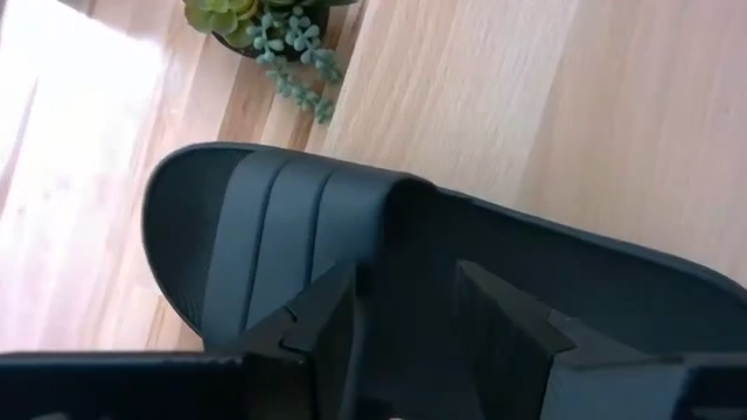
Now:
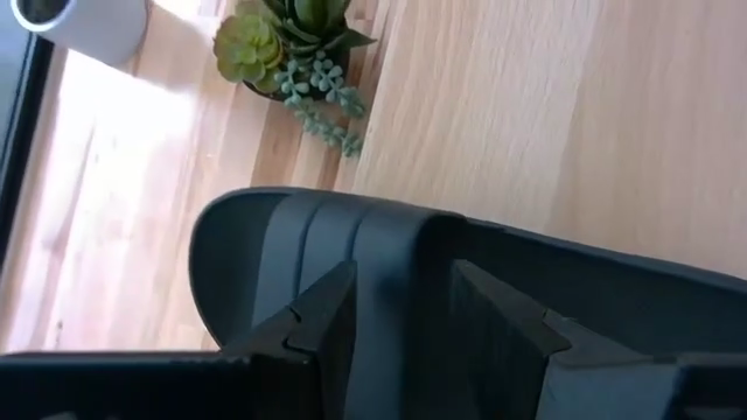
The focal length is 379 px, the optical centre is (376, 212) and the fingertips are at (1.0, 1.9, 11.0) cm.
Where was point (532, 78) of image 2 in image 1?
[513, 51]
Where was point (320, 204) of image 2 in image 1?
[286, 162]
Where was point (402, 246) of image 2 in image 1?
[369, 211]
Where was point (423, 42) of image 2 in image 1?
[406, 3]
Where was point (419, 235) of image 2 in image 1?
[388, 199]
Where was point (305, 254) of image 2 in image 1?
[267, 214]
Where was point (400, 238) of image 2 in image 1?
[369, 202]
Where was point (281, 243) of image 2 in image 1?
[245, 199]
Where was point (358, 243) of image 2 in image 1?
[324, 205]
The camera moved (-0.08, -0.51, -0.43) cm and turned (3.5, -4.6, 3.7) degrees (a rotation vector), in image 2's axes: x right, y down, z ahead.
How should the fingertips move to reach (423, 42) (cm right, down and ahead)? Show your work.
Match in image 1: (406, 3)
Lens distortion: small
Corrected for the turn = (406, 3) rotated by (-3.5, 4.6, -3.7) degrees = (423, 28)
Shift in y = 28 - 42 = -14 px
Pixels from centre = 28 - 212 = -184 px
Depth = (focal length * move down - pixels from centre * move ahead) / shift = (379 * (-0.51) - (-184) * (-0.43)) / (-14) = (-193.29 - 79.12) / (-14) = -272.41 / (-14) = 19.5 cm
Right of the camera = (x - centre x) * depth / focal length = (423 - 376) * 19.5 / 379 = 2.4 cm
Down from the camera = (y - centre y) * depth / focal length = (42 - 212) * 19.5 / 379 = -8.7 cm
Offset = (right, down, depth) - fingertips = (2.4, -8.7, 19.5) - (1.0, 1.9, 11.0) = (1.4, -10.6, 8.5) cm
Between the fingers? no
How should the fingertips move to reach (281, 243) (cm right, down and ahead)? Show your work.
Match in image 1: (245, 199)
Lens distortion: small
Corrected for the turn = (245, 199) rotated by (-3.5, 4.6, -3.7) degrees = (278, 230)
Shift in y = 230 - 243 = -13 px
Pixels from centre = 230 - 212 = 18 px
Depth = (focal length * move down - pixels from centre * move ahead) / shift = (379 * (-0.51) - 18 * (-0.43)) / (-13) = (-193.29 - (-7.74)) / (-13) = -185.55 / (-13) = 14.3 cm
Right of the camera = (x - centre x) * depth / focal length = (281 - 376) * 14.3 / 379 = -3.6 cm
Down from the camera = (y - centre y) * depth / focal length = (243 - 212) * 14.3 / 379 = 1.2 cm
Offset = (right, down, depth) - fingertips = (-3.6, 1.2, 14.3) - (1.0, 1.9, 11.0) = (-4.6, -0.7, 3.3) cm
Between the fingers? no
